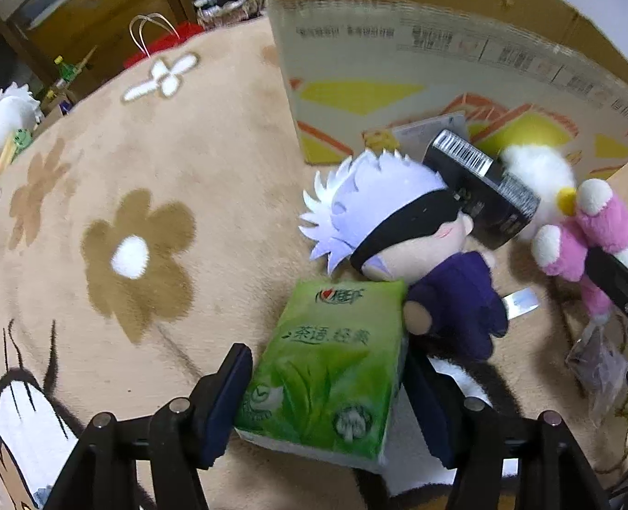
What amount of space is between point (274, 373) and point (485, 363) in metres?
0.114

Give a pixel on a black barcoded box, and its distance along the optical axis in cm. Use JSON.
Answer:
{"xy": [479, 190], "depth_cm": 11.5}

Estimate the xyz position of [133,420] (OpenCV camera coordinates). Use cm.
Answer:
(-5.7, 4.9, 6.4)

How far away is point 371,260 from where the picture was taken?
10.9 cm

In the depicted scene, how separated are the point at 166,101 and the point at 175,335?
207 mm

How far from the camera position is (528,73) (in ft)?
0.245

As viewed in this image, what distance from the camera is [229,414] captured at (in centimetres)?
7.8

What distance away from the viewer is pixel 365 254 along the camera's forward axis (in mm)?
109

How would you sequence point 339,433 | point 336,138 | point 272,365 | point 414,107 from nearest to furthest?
point 339,433, point 272,365, point 414,107, point 336,138

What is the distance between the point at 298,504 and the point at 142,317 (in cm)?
14.6

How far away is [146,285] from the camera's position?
0.158 meters

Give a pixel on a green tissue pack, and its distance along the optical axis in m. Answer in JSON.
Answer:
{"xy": [330, 365], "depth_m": 0.089}

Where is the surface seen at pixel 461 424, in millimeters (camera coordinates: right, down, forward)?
(41, 47, 61)

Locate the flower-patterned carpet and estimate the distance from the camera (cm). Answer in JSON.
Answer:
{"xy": [136, 260], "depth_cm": 16.4}

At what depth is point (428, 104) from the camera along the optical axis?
4.32 inches

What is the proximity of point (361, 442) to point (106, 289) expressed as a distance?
18.6cm

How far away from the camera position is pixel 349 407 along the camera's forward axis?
0.252 ft

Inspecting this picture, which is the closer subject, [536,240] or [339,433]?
[339,433]

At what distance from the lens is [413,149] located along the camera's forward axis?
14.3cm
